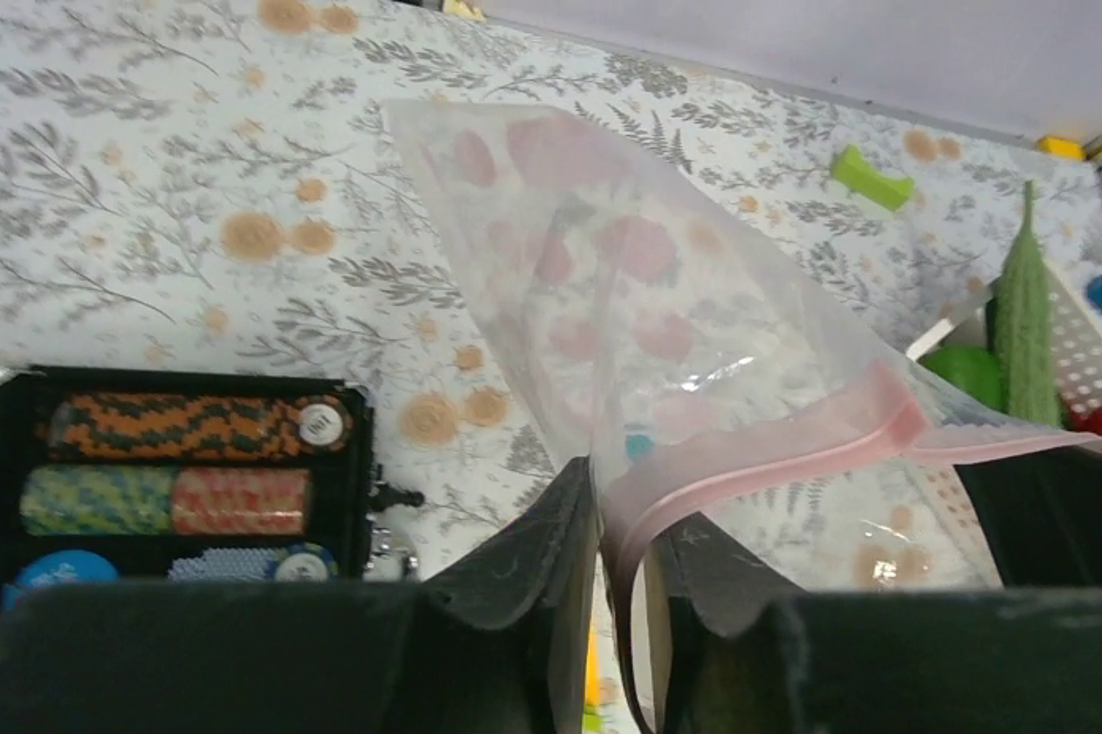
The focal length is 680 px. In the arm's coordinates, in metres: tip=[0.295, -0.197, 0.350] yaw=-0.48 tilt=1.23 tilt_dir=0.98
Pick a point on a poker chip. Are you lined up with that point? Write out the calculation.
Poker chip: at (305, 561)
Going straight down, the gripper lands at: (462, 577)
Error right in the image: about -0.094 m
Error up in the image: about 0.004 m
Image right, in the arm's axes = (cos(yaw), sin(yaw)) = (cos(-0.48), sin(-0.48)) = (0.887, -0.462)
Image up, in the arm's axes = (-sin(yaw), cos(yaw)) = (0.462, 0.887)
Move = error right * image right + error up * image up = -0.094 * (0.887, -0.462) + 0.004 * (0.462, 0.887) = (-0.082, 0.047) m
New position = tip + move = (0.295, -0.197) + (-0.082, 0.047) = (0.213, -0.150) m
Length of the move = sqrt((-0.082)^2 + 0.047^2) = 0.095 m
Lined up (within 0.02 m)? 0.095 >= 0.02, so no
